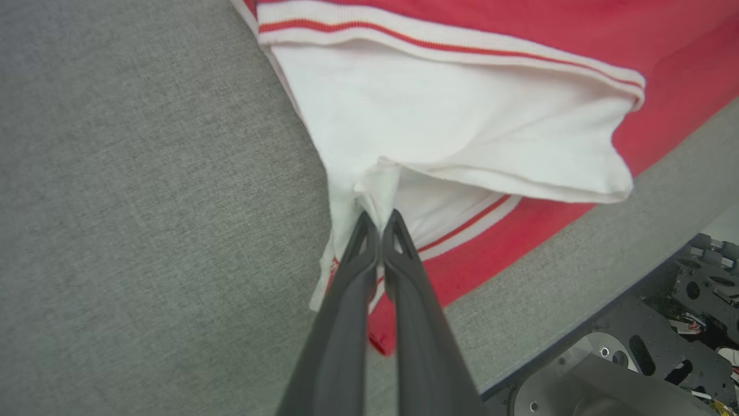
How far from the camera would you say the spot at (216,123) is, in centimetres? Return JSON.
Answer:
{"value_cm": 12.3}
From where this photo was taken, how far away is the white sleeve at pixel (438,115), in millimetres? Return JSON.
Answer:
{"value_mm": 123}
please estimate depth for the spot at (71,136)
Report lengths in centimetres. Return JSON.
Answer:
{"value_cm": 11.6}
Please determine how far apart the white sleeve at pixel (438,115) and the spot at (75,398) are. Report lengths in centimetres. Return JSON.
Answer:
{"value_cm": 19.8}
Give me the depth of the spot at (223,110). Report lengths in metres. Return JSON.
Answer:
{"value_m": 0.123}
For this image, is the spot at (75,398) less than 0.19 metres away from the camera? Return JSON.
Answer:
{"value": true}
